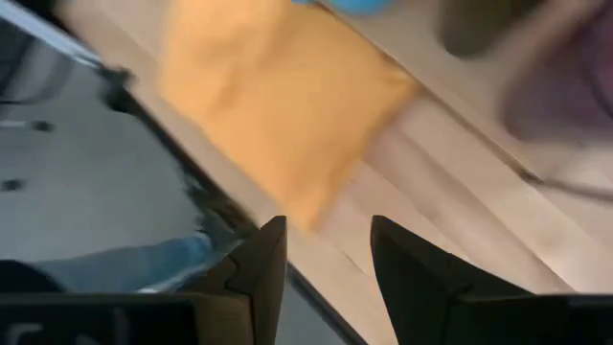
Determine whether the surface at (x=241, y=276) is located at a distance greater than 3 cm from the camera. Yes.
